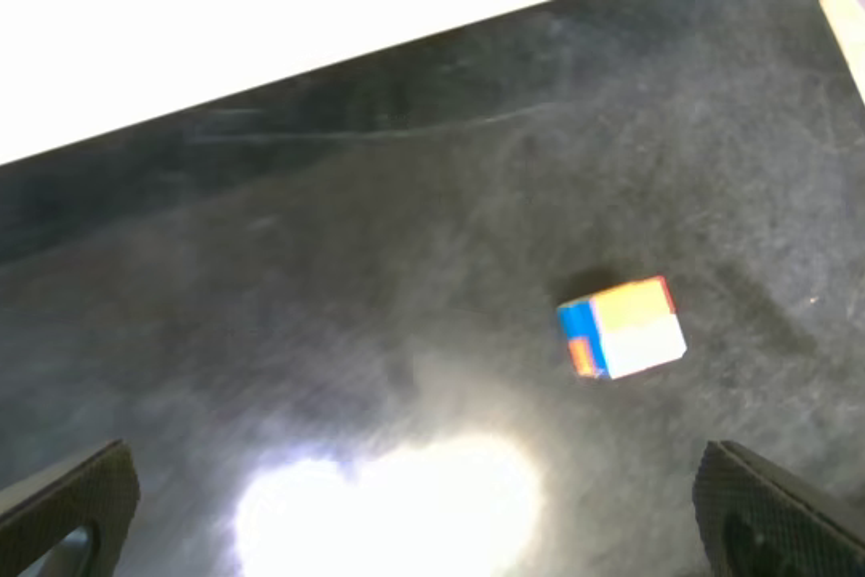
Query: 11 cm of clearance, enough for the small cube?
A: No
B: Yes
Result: B: Yes
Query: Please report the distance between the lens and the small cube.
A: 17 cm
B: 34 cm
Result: B: 34 cm
